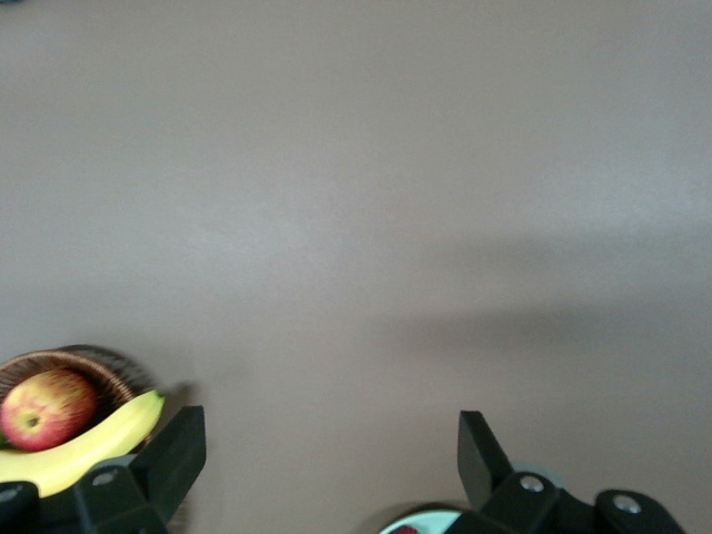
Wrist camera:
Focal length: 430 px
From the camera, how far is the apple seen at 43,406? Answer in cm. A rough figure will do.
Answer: About 40 centimeters.
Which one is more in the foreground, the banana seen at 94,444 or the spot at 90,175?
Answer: The banana seen at 94,444.
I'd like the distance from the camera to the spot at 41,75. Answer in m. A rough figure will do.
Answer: About 0.45 meters.
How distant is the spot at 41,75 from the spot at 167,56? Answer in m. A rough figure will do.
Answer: About 0.14 meters.
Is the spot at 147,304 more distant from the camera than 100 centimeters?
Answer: Nope.
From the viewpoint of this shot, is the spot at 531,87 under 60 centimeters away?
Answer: Yep.
